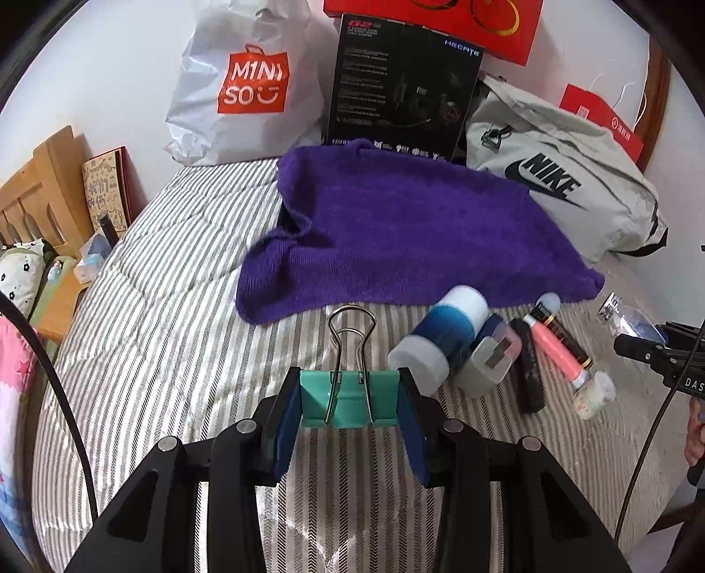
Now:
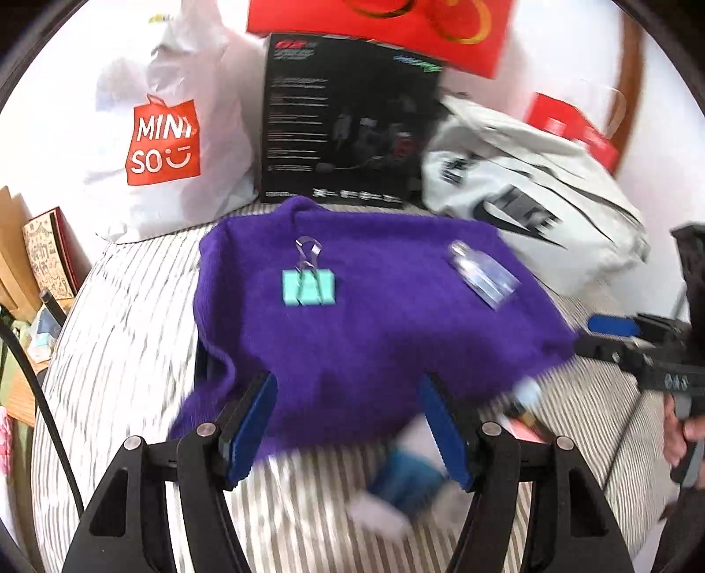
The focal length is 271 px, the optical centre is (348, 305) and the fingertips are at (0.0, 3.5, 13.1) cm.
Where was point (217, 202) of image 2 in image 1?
[292, 139]
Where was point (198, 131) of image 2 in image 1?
[287, 76]
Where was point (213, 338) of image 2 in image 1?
[296, 206]
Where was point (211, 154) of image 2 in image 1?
[294, 96]
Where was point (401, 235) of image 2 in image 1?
[445, 178]
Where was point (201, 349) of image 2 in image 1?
[283, 210]
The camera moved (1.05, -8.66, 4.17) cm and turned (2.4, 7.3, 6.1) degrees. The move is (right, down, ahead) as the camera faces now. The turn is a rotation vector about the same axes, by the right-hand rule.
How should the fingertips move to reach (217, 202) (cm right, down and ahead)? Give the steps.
Same point in image 1: (292, 139)
Lens distortion: too large to triangulate
Estimated depth ≈ 27.8 cm
Right of the camera ≈ -15.6 cm
Down from the camera ≈ -12.3 cm
Offset = (right, down, depth) − fingertips = (-15.6, -12.3, 27.8) − (0.0, 3.5, 13.1) = (-15.6, -15.8, 14.7) cm
If I closed now, would that point be between the fingertips? no
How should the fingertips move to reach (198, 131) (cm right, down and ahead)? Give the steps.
Same point in image 1: (287, 76)
Lens distortion: too large to triangulate
Estimated depth ≈ 17.9 cm
Right of the camera ≈ -13.6 cm
Down from the camera ≈ -15.8 cm
Offset = (right, down, depth) − fingertips = (-13.6, -15.8, 17.9) − (0.0, 3.5, 13.1) = (-13.6, -19.3, 4.8) cm
If I closed now, would that point be between the fingertips? no
